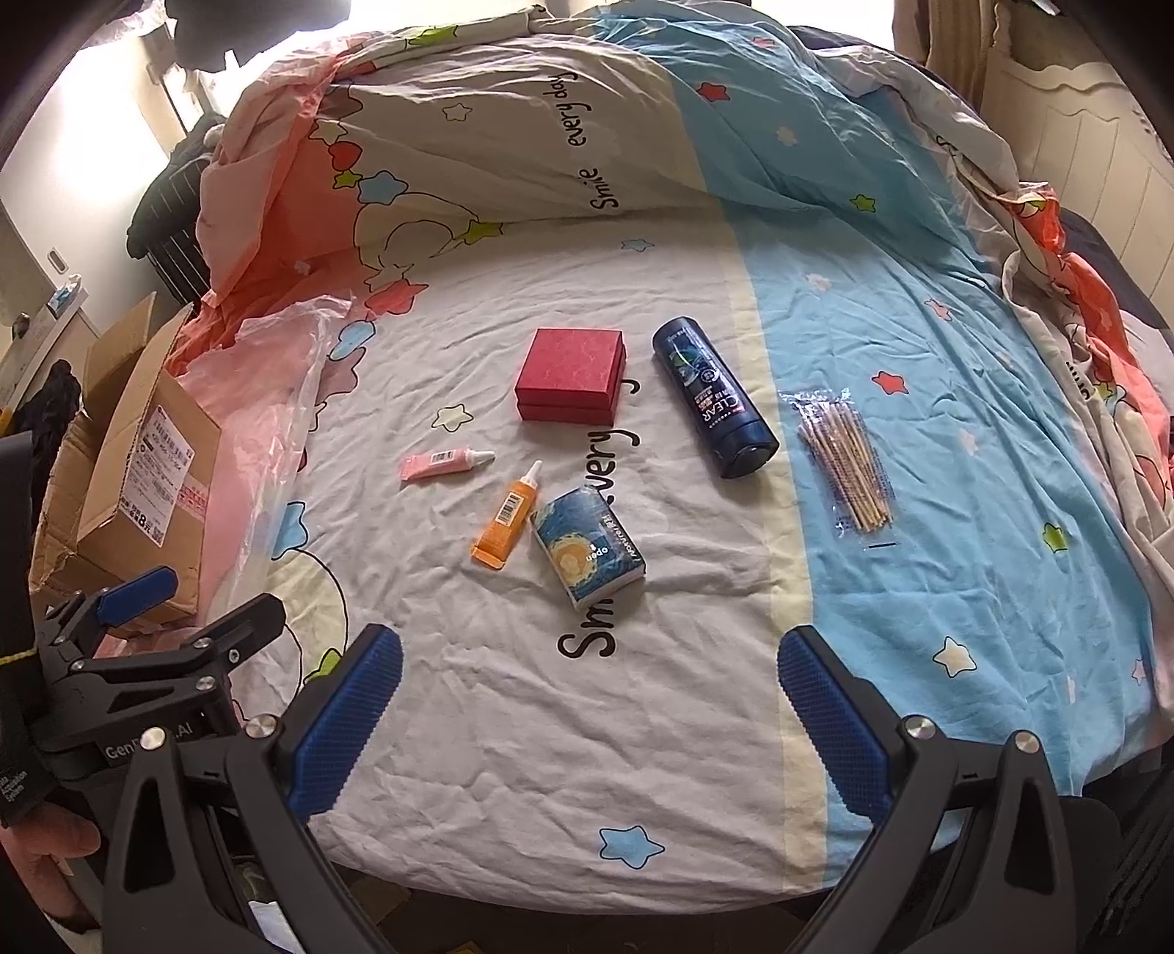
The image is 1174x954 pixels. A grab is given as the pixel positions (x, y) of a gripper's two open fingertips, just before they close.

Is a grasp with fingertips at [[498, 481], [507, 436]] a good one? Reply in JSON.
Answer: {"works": false, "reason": "slips"}

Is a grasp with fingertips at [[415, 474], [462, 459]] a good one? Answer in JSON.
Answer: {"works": false, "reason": "too_narrow"}

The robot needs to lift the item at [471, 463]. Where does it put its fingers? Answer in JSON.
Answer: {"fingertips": [[442, 487], [452, 446]]}

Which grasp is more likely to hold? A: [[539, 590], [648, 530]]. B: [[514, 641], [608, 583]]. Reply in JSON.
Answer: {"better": "A", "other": "finger_hits_object"}

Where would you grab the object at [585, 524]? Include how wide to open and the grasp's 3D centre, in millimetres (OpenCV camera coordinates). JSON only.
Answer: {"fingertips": [[539, 577], [636, 522]], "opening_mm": 69, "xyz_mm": [0, 29, 274]}

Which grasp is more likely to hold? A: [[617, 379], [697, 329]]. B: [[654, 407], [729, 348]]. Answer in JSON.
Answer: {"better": "B", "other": "off_balance"}

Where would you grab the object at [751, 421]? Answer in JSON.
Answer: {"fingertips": [[668, 415], [748, 391]]}

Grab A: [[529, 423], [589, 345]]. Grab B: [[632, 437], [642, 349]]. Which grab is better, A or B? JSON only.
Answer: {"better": "A", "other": "slips"}

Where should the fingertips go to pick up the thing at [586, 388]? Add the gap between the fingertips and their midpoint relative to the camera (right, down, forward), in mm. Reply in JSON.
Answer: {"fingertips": [[512, 410], [624, 415]], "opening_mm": 84, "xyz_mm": [-16, -65, 323]}

